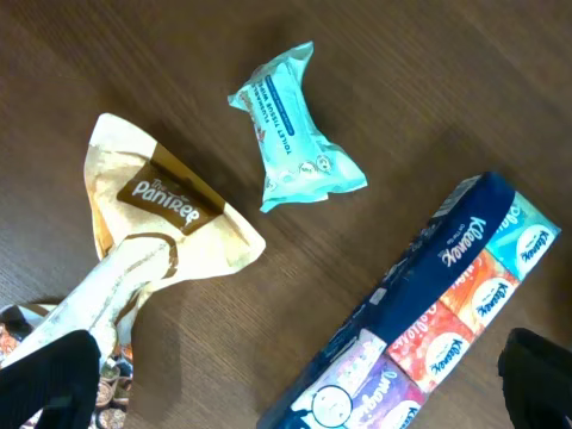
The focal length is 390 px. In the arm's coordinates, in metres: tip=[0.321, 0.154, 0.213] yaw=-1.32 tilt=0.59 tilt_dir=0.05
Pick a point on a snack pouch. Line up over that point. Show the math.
Snack pouch: pixel (175, 237)
Spot straight below the gripper: (276, 288)
Gap right in the picture ≈ -0.073 m
Gap up in the picture ≈ 0.038 m
Picture right, in the arm's axes = (cos(yaw), sin(yaw)) = (cos(-1.32), sin(-1.32)) = (0.248, -0.969)
Picture up, in the arm's axes = (-sin(yaw), cos(yaw)) = (0.969, 0.248)
Move = gap right × picture right + gap up × picture up = -0.073 × (0.248, -0.969) + 0.038 × (0.969, 0.248) = (0.019, 0.080) m
Goal = tip + move = (0.321, 0.154) + (0.019, 0.080) = (0.340, 0.234) m
Distance to move = √(0.019² + 0.080²) = 0.082 m
Lined up before moving (within 0.02 m)? 0.082 ≥ 0.02, so no
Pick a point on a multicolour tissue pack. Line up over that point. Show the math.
Multicolour tissue pack: pixel (398, 346)
Spot straight below the gripper: (276, 288)
Gap right in the picture ≈ 0.083 m
Gap up in the picture ≈ -0.035 m
Picture right, in the arm's axes = (cos(yaw), sin(yaw)) = (cos(-1.32), sin(-1.32)) = (0.248, -0.969)
Picture up, in the arm's axes = (-sin(yaw), cos(yaw)) = (0.969, 0.248)
Move = gap right × picture right + gap up × picture up = 0.083 × (0.248, -0.969) + (-0.035) × (0.969, 0.248) = (-0.013, -0.089) m
Goal = tip + move = (0.321, 0.154) + (-0.013, -0.089) = (0.308, 0.065) m
Distance to move = √((-0.013)² + (-0.089)²) = 0.090 m
Lined up before moving (within 0.02 m)? 0.090 ≥ 0.02, so no
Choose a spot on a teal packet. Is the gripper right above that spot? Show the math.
Teal packet: pixel (310, 168)
Spot straight below the gripper: (276, 288)
Gap right in the picture ≈ 0.021 m
Gap up in the picture ≈ 0.091 m
Picture right, in the arm's axes = (cos(yaw), sin(yaw)) = (cos(-1.32), sin(-1.32)) = (0.248, -0.969)
Picture up, in the arm's axes = (-sin(yaw), cos(yaw)) = (0.969, 0.248)
Move = gap right × picture right + gap up × picture up = 0.021 × (0.248, -0.969) + 0.091 × (0.969, 0.248) = (0.093, 0.002) m
Goal = tip + move = (0.321, 0.154) + (0.093, 0.002) = (0.414, 0.156) m
Distance to move = √(0.093² + 0.002²) = 0.093 m
Lined up (within 0.02 m)? 0.093 ≥ 0.02, so no
